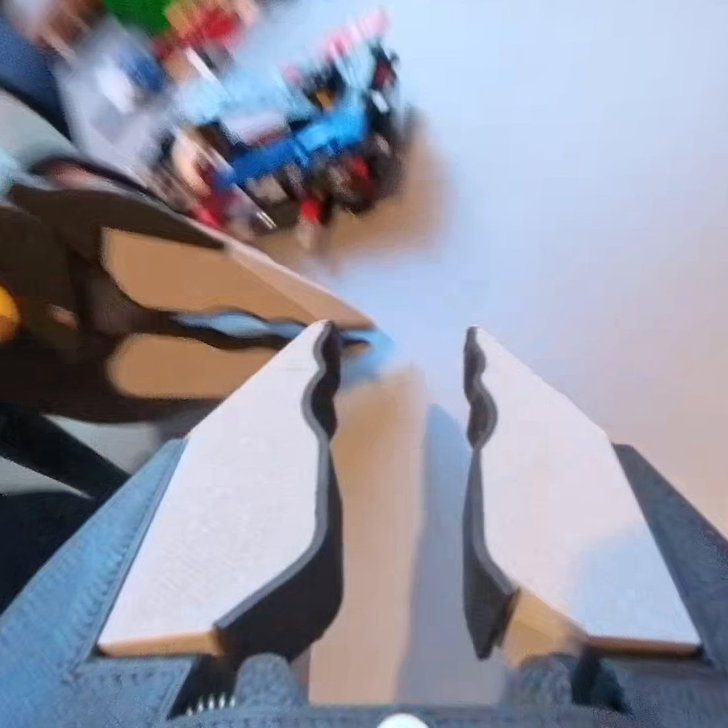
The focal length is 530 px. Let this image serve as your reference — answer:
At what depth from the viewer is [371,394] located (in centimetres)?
23.3

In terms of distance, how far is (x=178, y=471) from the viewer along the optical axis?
0.089 meters

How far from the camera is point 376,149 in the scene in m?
0.274

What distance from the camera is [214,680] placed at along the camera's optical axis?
0.063 metres

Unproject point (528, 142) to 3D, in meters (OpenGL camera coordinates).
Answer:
(0.078, 0.102, -0.246)

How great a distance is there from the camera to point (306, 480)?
0.282 feet

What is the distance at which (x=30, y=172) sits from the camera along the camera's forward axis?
0.197m

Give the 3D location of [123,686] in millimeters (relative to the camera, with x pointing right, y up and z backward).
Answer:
(-26, -36, -59)

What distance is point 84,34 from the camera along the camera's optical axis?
899mm

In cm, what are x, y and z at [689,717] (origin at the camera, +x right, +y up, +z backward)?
(3.5, -3.7, -5.2)

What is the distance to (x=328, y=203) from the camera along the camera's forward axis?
1.014ft

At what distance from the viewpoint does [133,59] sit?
624mm
